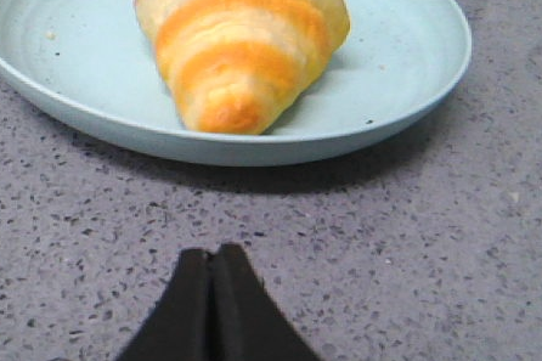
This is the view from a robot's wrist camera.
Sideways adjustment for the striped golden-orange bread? Right: 0.009 m
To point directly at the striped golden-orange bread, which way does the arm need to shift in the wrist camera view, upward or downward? Up
